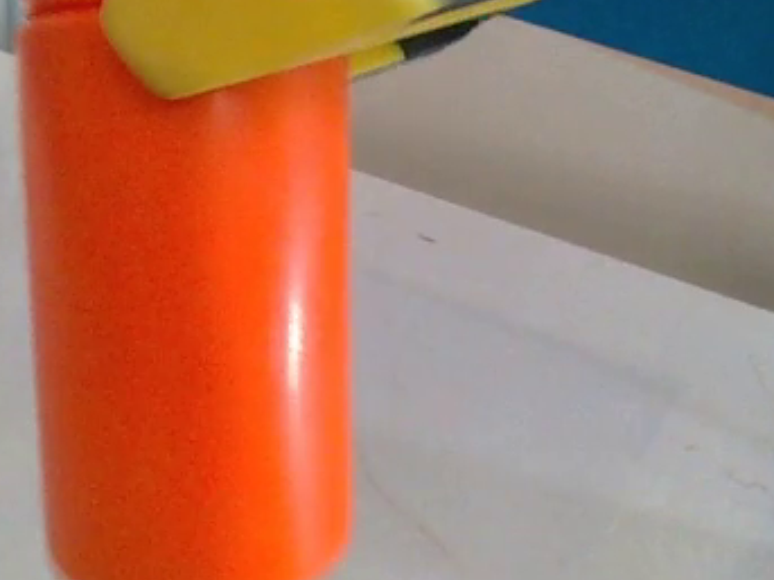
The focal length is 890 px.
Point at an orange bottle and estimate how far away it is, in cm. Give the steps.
Position in the image: (186, 217)
Opposite edges: (27, 227), (345, 225)
Size in the image = √((345 - 27)² + (227 - 225)²) = 318 px
Actual size ≈ 4.8 cm
Depth = focal length × actual size / size in the image = 890 × 4.8 / 318 = 13.4 cm
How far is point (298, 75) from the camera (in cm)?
12.8
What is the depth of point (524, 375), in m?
0.509
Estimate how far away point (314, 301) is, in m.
0.134
